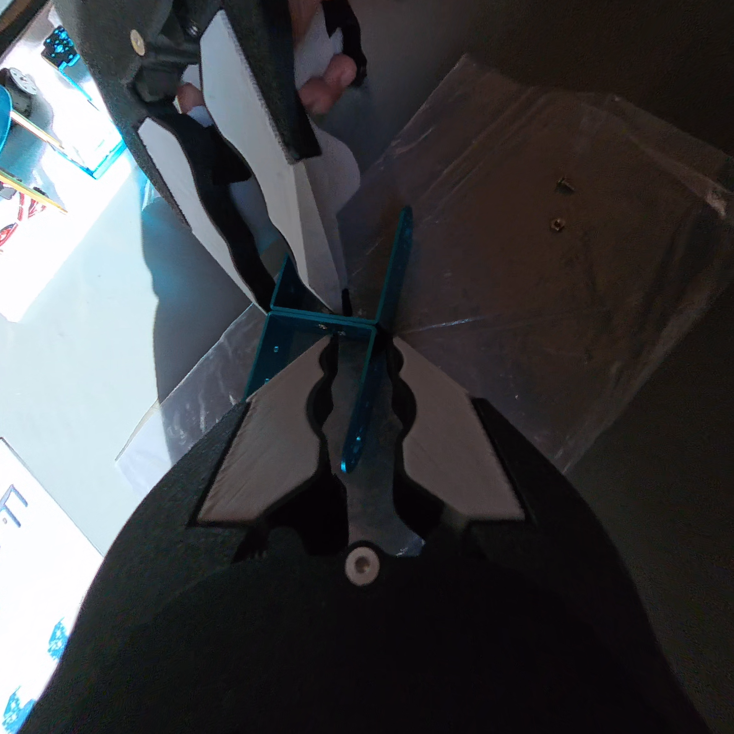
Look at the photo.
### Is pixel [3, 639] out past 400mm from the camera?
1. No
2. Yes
1

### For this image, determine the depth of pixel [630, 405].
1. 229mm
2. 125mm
2

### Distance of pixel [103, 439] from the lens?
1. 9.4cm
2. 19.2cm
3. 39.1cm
2

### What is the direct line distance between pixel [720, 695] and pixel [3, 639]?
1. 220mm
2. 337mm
2

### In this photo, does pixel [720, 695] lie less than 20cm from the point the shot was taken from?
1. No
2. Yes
2

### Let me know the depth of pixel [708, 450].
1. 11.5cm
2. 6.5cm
1

